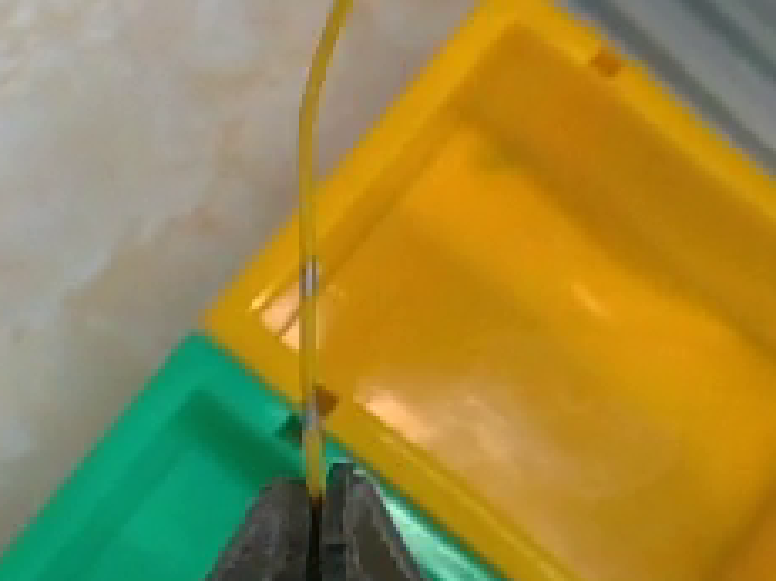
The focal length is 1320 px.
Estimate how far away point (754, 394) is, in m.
0.396
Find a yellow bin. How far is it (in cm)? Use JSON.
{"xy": [626, 361], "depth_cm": 39.6}
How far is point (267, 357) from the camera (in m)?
0.314
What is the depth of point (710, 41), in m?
0.449
